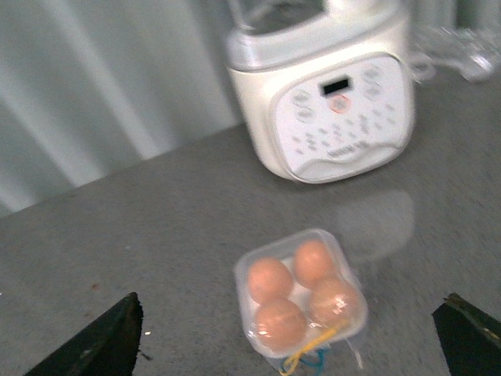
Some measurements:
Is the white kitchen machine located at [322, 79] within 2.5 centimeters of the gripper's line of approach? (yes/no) No
